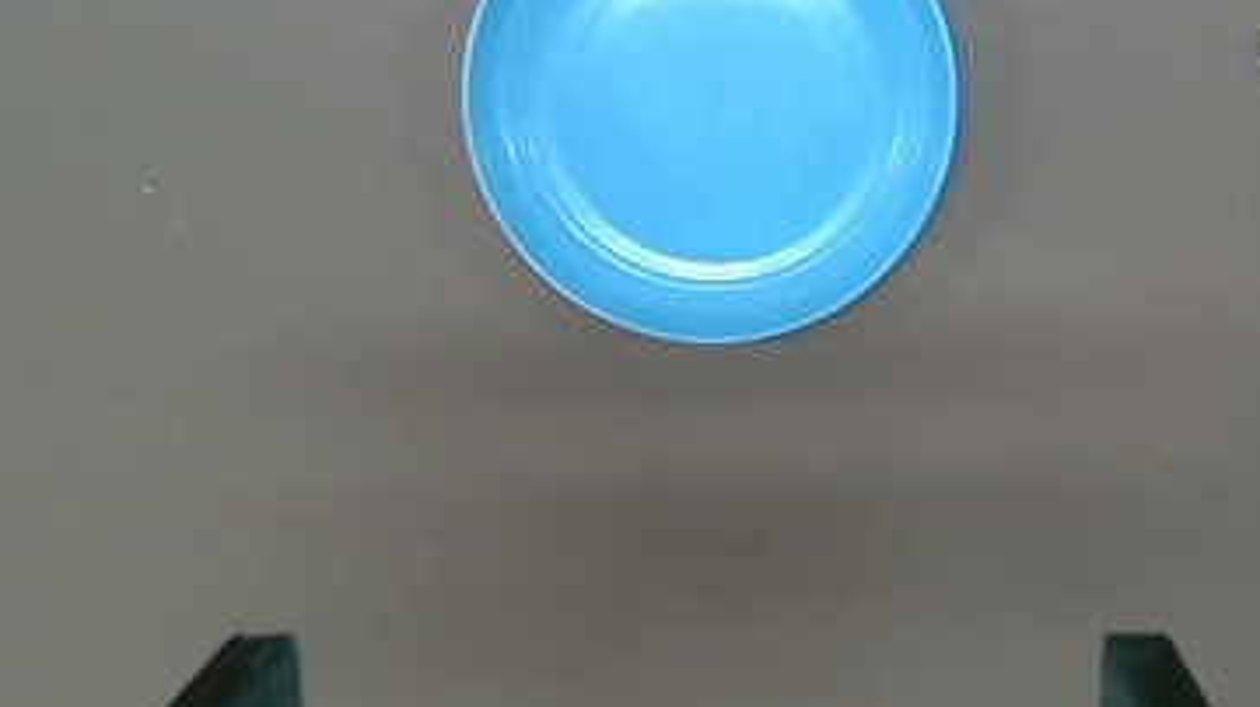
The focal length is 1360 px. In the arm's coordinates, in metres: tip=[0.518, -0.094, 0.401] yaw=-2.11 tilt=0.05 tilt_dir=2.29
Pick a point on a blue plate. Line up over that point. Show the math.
Blue plate: at (705, 68)
Where the gripper would land: (781, 174)
Gap right in the picture ≈ -0.031 m
Gap up in the picture ≈ 0.044 m
Picture right, in the arm's axes = (cos(yaw), sin(yaw)) = (cos(-2.11), sin(-2.11)) = (-0.513, -0.858)
Picture up, in the arm's axes = (-sin(yaw), cos(yaw)) = (0.858, -0.513)
Move = gap right × picture right + gap up × picture up = -0.031 × (-0.513, -0.858) + 0.044 × (0.858, -0.513) = (0.054, 0.004) m
Goal = tip + move = (0.518, -0.094) + (0.054, 0.004) = (0.572, -0.090) m
Length of the move = √(0.054² + 0.004²) = 0.054 m
Lined up to begin with (within 0.02 m)? 0.054 ≥ 0.02, so no
